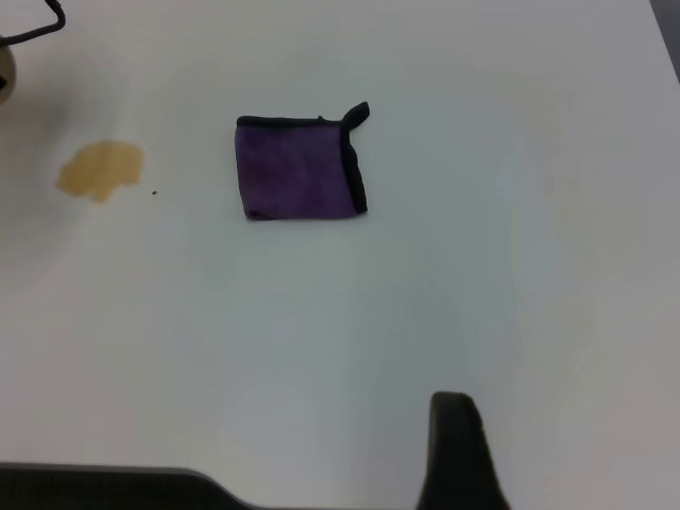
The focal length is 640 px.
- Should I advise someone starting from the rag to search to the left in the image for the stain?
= yes
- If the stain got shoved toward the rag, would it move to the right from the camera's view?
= yes
